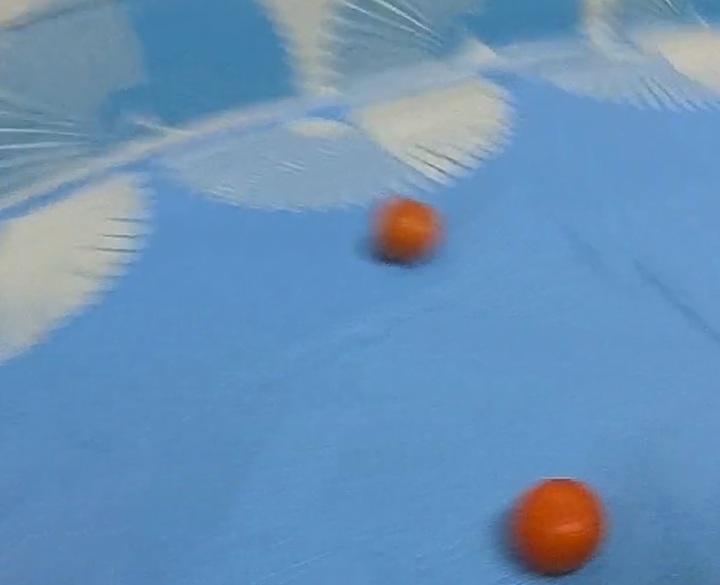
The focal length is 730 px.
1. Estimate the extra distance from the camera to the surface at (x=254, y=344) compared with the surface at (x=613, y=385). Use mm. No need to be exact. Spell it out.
Sixty-one millimetres
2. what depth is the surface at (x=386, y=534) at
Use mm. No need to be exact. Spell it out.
Two hundred eighty-nine millimetres
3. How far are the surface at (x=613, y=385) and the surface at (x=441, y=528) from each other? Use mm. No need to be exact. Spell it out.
One hundred fifteen millimetres
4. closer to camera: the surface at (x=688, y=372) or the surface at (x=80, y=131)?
The surface at (x=688, y=372)
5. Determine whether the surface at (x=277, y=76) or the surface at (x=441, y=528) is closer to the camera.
The surface at (x=441, y=528)
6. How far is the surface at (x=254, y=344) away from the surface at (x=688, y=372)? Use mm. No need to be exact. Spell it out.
Two hundred thirty millimetres
